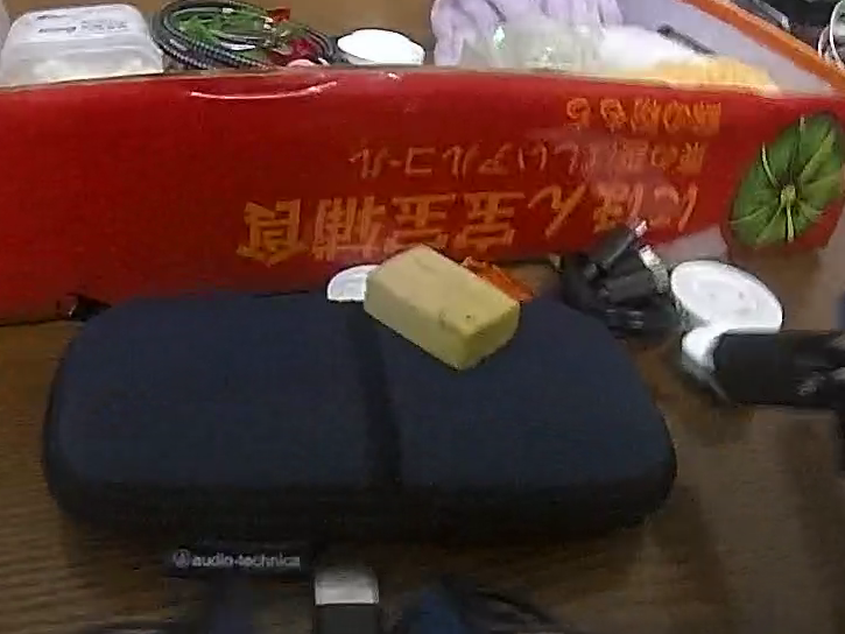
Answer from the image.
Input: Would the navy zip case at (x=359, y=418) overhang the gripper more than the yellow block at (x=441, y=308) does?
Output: yes
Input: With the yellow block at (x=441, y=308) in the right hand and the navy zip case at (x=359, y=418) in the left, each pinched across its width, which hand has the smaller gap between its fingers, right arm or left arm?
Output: right arm
